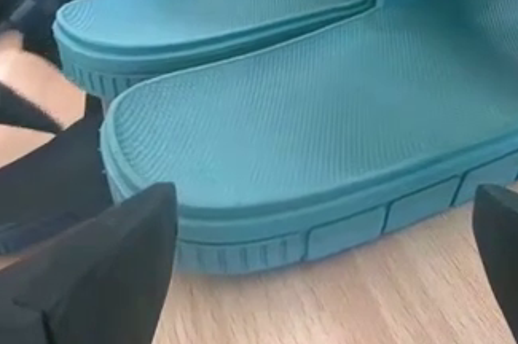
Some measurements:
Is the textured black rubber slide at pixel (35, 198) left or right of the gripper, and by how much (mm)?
Left by 162 mm
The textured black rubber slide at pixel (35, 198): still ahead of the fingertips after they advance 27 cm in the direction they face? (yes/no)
No
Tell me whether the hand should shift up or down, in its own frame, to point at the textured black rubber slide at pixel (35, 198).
Down
